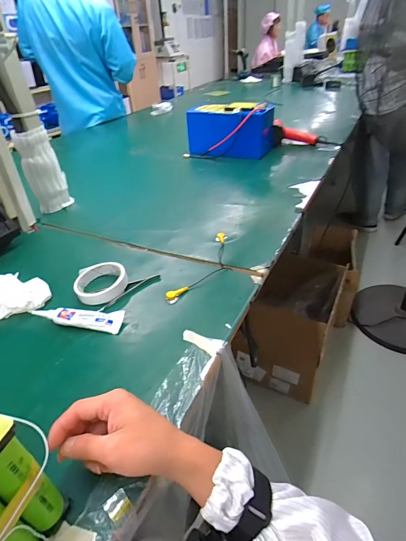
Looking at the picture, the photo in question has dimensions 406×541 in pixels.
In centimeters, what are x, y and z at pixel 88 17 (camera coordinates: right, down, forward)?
(-46.7, -103.0, 136.3)

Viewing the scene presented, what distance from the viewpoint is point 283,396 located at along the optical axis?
1175 mm

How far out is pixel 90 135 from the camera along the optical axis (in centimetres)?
160.8

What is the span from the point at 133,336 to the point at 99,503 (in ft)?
0.711

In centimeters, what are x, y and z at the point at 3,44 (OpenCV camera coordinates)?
(-33.4, -37.9, 56.2)

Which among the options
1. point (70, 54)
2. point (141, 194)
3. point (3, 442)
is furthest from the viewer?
point (70, 54)

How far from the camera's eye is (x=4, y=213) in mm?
727

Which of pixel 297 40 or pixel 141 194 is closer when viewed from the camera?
pixel 141 194

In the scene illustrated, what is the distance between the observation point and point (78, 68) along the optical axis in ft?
4.837

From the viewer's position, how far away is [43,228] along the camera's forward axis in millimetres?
791

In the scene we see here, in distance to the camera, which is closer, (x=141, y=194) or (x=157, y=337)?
(x=157, y=337)

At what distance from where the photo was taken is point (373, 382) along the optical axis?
3.937 feet

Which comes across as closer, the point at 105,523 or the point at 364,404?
the point at 105,523

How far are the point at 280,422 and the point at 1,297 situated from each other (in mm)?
1012

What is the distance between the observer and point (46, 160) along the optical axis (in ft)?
2.618

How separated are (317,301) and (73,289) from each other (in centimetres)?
91.1

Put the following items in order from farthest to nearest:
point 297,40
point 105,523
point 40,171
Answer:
point 297,40, point 40,171, point 105,523

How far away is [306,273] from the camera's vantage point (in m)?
1.352

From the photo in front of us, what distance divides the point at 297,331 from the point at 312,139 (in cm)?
64.0

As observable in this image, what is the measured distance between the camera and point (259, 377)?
1176 millimetres

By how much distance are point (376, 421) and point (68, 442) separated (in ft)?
3.706

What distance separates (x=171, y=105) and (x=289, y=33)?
0.888 m

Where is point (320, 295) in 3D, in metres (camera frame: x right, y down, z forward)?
(0.424, 0.092, 1.203)
